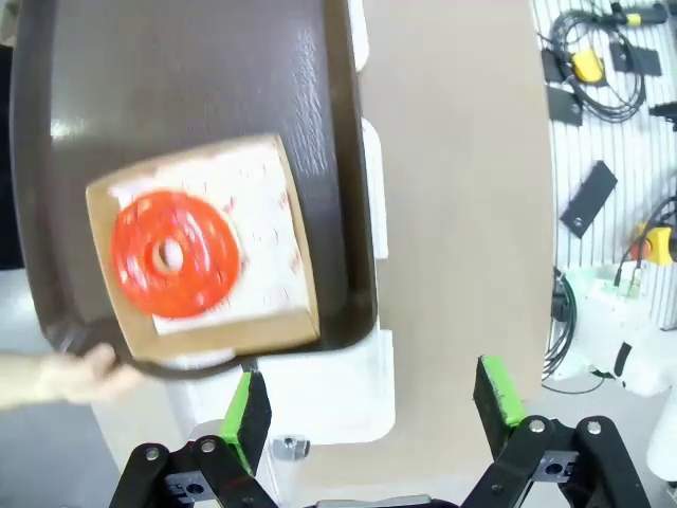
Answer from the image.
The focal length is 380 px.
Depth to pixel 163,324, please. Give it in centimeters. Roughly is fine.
25 centimeters

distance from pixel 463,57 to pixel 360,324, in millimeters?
381 millimeters

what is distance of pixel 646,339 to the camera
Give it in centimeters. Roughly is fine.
45 centimeters

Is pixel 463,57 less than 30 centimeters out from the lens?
No

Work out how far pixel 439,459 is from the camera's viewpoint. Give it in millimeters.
566 millimeters

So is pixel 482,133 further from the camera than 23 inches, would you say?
No

